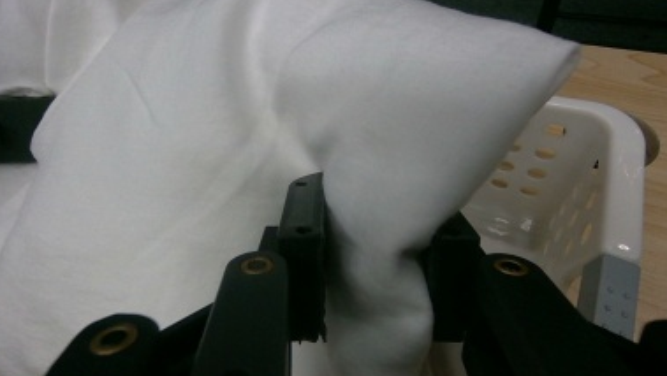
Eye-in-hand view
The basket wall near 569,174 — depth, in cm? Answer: 17.9 cm.
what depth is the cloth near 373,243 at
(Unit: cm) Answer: 8.1 cm.
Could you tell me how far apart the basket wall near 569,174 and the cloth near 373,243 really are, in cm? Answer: 14.1 cm.
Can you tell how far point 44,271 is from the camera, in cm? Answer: 13.9 cm.
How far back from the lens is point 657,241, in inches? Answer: 7.9 in.
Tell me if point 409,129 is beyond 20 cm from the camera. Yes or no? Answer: No.
